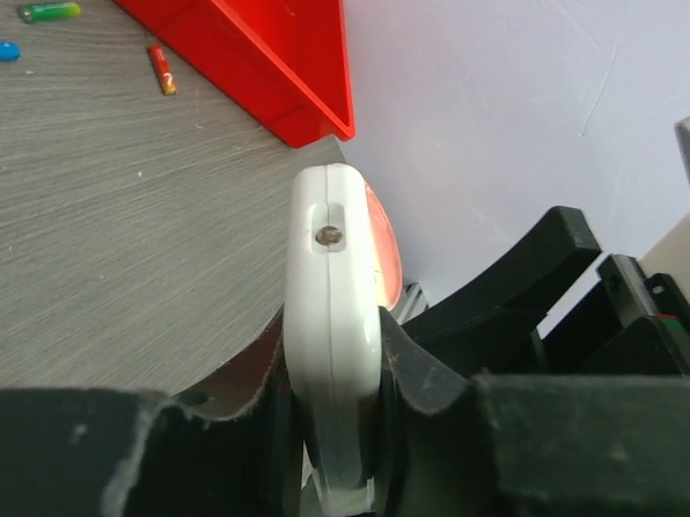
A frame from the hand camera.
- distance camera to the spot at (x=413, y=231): 74.3 cm
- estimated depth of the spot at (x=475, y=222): 70.0 cm
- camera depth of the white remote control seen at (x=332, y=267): 8.1 cm
